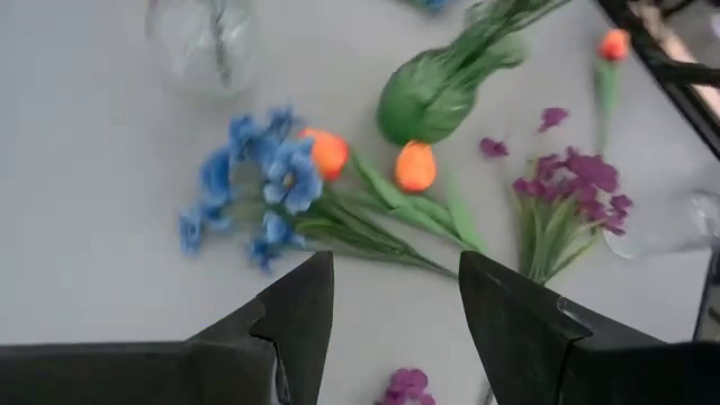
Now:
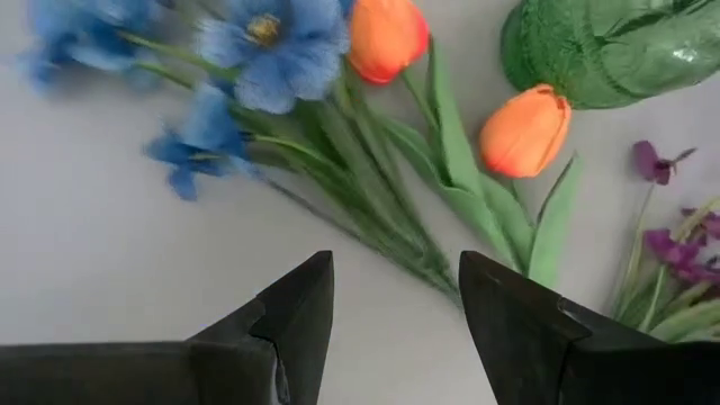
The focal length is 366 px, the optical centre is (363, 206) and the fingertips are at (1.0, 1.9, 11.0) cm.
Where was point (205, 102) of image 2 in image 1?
[271, 219]
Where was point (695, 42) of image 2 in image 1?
[456, 102]
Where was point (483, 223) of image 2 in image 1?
[419, 219]
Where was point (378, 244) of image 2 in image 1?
[375, 256]
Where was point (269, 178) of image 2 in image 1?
[305, 247]
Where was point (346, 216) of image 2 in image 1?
[353, 248]
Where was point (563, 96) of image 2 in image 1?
[421, 142]
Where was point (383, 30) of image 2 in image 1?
[327, 155]
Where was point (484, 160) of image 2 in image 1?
[403, 189]
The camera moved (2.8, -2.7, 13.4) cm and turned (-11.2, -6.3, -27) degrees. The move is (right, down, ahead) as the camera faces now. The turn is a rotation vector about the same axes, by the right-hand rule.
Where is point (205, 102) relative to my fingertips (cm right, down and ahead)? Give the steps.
Match in image 1: (271, 219)
Lens distortion: small
With the camera's turn undone = (271, 219) rotated by (11.2, 6.3, 27) degrees = (331, 116)
Parallax in x = 331 - 205 = 126 px
Pixels from centre = 331 - 363 = -32 px
Depth = (focal length * move right - pixels from centre * move ahead) / parallax = (366 * 2.8 - (-32) * 13.4) / 126 = (1024.8 - (-428.8)) / 126 = 1453.6 / 126 = 11.5 cm
Right of the camera = (x - centre x) * depth / focal length = (205 - 363) * 11.5 / 366 = -5.0 cm
Down from the camera = (y - centre y) * depth / focal length = (102 - 206) * 11.5 / 366 = -3.3 cm
Offset = (right, down, depth) - fingertips = (-5.0, -3.3, 11.5) - (1.0, 1.9, 11.0) = (-6.0, -5.2, 0.5) cm
Between the fingers? no
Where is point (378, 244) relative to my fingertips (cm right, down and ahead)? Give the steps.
Match in image 1: (375, 256)
Lens distortion: small
With the camera's turn undone = (375, 256) rotated by (11.2, 6.3, 27) degrees = (406, 196)
Parallax in y = 196 - 244 = -48 px
Pixels from centre = 196 - 206 = -10 px
Depth = (focal length * move down - pixels from centre * move ahead) / parallax = (366 * (-2.7) - (-10) * 13.4) / (-48) = (-988.2 - (-134)) / (-48) = -854.2 / (-48) = 17.8 cm
Right of the camera = (x - centre x) * depth / focal length = (378 - 363) * 17.8 / 366 = 0.7 cm
Down from the camera = (y - centre y) * depth / focal length = (244 - 206) * 17.8 / 366 = 1.8 cm
Offset = (right, down, depth) - fingertips = (0.7, 1.8, 17.8) - (1.0, 1.9, 11.0) = (-0.3, -0.1, 6.8) cm
Between the fingers? no
